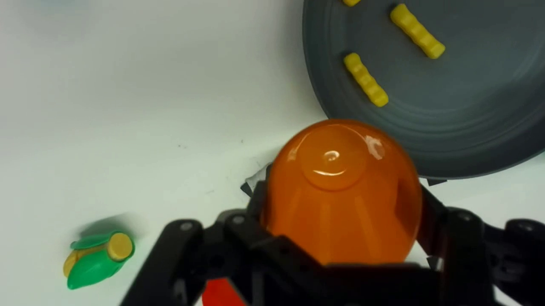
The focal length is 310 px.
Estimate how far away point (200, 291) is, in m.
0.113
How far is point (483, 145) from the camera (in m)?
0.277
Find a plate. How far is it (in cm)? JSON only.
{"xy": [477, 101], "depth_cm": 28.1}
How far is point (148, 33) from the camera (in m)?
0.268
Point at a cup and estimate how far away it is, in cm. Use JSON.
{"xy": [340, 204], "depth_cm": 15.3}
